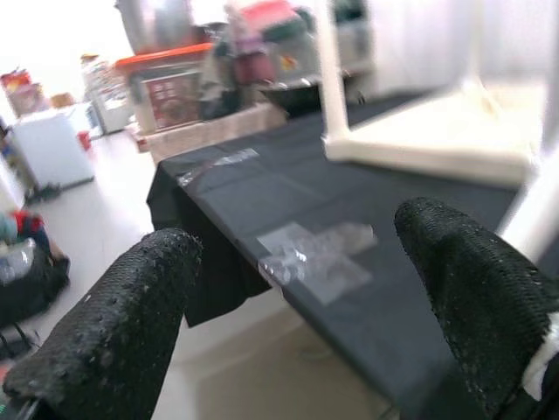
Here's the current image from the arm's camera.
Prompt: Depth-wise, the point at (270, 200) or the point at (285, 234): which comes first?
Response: point at (285, 234)

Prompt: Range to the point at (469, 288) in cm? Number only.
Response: 7.2

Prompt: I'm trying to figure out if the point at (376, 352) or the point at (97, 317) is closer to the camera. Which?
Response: point at (97, 317)

